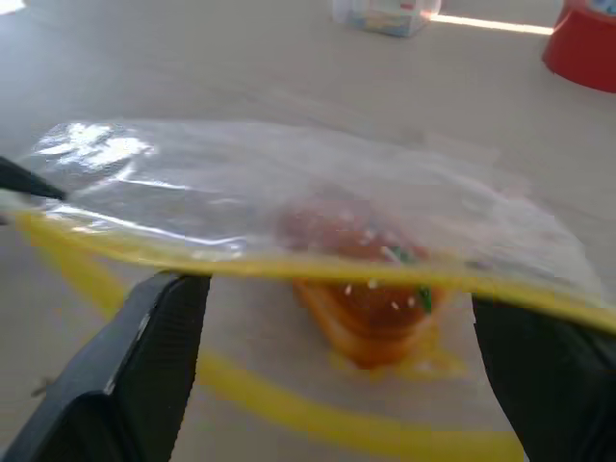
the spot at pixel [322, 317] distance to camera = 4.9 inches
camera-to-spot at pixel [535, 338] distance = 2.8 inches
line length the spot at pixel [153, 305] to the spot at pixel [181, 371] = 0.6 inches
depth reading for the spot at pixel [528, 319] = 2.9 inches
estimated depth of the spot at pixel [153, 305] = 2.7 inches
